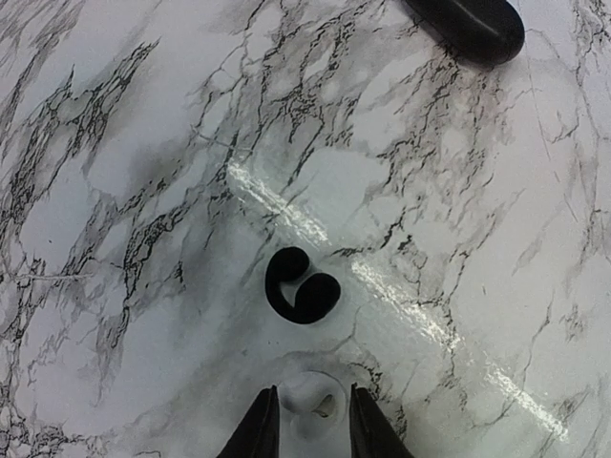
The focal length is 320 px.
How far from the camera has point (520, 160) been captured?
11.4 cm

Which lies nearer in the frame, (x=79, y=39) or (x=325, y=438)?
(x=325, y=438)

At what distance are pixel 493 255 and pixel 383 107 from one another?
0.072 m

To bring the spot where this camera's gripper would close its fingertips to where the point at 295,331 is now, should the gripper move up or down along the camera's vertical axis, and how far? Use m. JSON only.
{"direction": "up", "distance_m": 0.019}

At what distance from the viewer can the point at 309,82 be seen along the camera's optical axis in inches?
4.75

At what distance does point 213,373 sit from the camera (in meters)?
0.111

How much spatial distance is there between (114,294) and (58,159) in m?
0.077

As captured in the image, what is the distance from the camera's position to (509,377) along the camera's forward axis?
0.105 meters

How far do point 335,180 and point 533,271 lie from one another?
88 mm

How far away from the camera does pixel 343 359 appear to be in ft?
0.361

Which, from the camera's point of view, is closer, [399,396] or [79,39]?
[399,396]

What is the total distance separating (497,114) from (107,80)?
0.185 m

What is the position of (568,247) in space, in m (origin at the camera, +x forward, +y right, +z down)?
(0.109, 0.111, 0.005)

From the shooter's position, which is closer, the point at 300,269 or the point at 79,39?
the point at 300,269

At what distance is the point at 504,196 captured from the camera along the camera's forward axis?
113mm

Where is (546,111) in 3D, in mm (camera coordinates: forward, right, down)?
(115, 110, -58)

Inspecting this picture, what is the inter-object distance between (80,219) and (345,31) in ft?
0.478

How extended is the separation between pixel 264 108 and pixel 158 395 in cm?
12.5

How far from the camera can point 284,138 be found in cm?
11.9

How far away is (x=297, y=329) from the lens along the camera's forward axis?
112 millimetres

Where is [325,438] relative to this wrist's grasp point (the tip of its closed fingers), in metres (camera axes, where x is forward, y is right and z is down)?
(0.014, 0.004, 0.025)

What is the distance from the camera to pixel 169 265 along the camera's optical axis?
0.116 m

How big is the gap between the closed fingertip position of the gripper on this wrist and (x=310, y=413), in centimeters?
2.0

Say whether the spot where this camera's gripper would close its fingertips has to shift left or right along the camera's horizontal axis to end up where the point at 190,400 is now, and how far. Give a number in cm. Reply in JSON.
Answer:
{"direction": "left", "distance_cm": 4.9}

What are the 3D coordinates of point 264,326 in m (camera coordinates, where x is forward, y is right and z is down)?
(0.112, -0.017, 0.033)
